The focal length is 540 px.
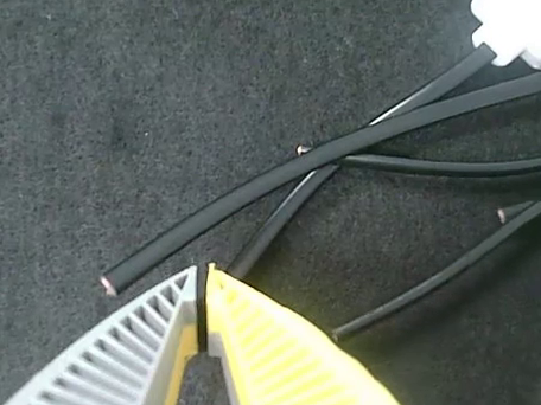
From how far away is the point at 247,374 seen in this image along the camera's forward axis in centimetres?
9.5

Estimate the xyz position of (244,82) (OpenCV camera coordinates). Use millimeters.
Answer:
(-7, -34, 153)

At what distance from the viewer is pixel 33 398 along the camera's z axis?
0.278 feet

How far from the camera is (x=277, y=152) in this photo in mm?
150

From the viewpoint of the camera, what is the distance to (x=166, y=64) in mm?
155

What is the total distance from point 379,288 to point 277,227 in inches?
1.21

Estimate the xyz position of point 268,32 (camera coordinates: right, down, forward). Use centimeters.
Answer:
(-0.1, -4.9, 15.5)

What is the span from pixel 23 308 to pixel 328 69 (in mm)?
109

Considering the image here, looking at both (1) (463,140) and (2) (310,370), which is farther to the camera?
(1) (463,140)

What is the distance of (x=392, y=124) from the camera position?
138 millimetres

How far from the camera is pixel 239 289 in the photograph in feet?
0.39

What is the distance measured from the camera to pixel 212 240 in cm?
14.8

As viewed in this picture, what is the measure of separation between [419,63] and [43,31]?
11.0 cm

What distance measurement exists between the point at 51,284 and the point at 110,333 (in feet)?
0.18

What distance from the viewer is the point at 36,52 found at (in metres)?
0.16

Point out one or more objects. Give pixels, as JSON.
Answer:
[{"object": "black cables", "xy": [336, 152]}]

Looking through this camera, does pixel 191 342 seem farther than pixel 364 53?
No
